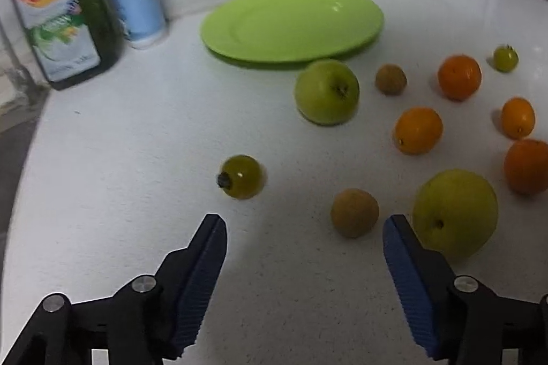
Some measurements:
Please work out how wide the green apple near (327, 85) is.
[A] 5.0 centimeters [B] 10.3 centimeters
A

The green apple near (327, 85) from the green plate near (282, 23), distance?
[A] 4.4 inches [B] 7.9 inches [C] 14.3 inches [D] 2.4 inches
B

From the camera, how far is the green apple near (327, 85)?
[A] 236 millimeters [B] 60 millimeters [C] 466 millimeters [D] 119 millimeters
A

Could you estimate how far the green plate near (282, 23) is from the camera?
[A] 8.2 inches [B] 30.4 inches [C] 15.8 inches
C

